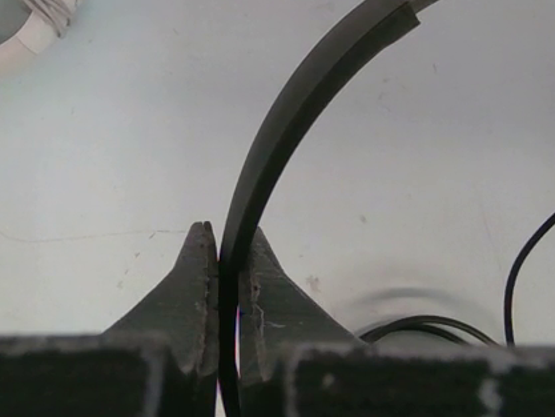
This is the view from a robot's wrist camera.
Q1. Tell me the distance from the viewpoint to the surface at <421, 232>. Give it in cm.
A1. about 50.7 cm

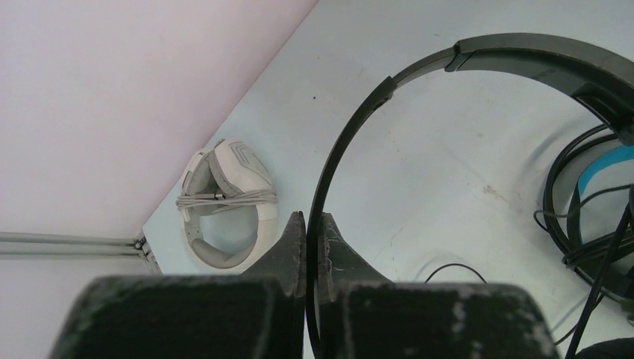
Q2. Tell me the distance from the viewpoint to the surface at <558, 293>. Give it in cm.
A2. about 33.5 cm

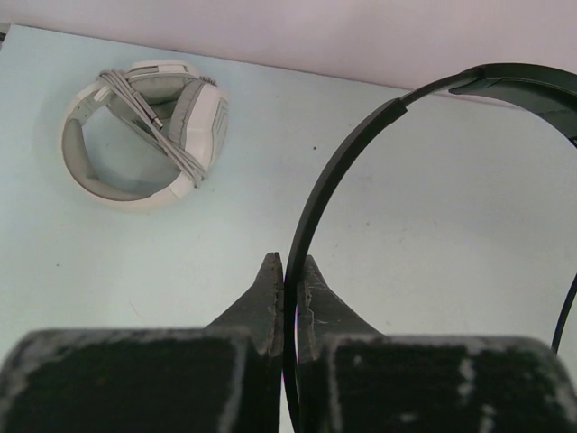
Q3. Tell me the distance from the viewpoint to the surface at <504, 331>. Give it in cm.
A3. about 51.9 cm

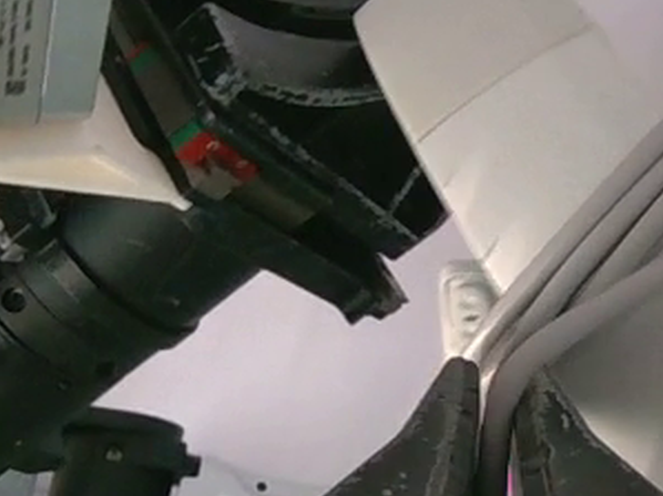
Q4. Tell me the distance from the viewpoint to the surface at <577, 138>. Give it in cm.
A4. about 15.9 cm

